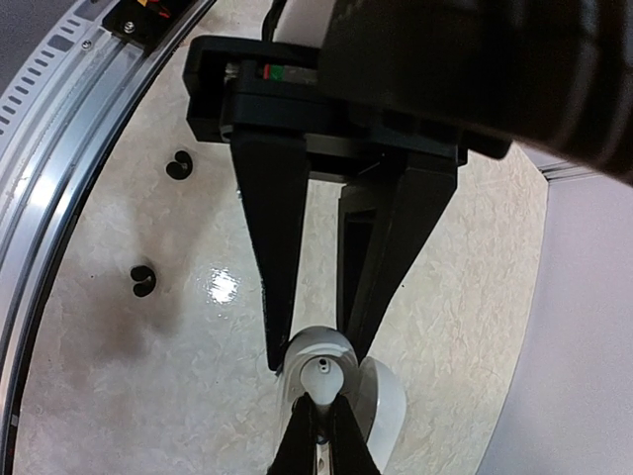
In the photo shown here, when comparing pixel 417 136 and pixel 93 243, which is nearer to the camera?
pixel 417 136

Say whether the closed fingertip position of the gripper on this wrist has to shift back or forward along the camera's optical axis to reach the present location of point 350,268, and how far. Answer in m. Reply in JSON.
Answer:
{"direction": "forward", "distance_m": 0.040}

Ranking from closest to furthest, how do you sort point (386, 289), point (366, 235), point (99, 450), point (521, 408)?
point (386, 289) → point (366, 235) → point (99, 450) → point (521, 408)

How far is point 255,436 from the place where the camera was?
1.005ft

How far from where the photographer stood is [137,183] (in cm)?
27.2

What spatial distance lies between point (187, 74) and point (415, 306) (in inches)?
15.38

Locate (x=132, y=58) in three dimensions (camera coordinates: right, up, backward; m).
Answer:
(-0.184, 0.175, -0.267)

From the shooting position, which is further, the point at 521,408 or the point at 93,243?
the point at 521,408

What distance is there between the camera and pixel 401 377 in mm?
397

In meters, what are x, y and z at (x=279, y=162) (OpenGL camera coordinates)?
(-0.010, 0.019, -0.086)

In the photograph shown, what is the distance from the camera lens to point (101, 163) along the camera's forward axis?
25.6 centimetres

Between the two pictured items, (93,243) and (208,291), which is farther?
(208,291)

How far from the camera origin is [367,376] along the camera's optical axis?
0.320 ft

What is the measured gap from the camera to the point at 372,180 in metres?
0.118

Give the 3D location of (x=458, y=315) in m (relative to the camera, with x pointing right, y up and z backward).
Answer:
(0.203, -0.114, -0.451)

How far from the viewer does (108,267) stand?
0.256 m

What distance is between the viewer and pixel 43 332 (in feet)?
0.725

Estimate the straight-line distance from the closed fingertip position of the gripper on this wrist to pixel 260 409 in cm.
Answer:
25.9

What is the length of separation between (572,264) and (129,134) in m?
0.743

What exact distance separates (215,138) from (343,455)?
108 millimetres

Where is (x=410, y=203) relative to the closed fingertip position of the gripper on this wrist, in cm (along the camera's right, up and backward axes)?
(2.6, 6.2, -0.4)

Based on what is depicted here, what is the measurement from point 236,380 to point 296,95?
0.292 meters

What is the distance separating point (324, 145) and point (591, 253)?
2.200ft

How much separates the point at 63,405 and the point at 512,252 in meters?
0.667

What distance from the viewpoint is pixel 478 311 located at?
0.474 m

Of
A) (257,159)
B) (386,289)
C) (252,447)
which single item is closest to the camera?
(257,159)

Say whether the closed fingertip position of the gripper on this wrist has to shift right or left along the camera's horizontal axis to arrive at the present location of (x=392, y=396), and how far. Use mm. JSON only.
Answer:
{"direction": "right", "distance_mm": 21}
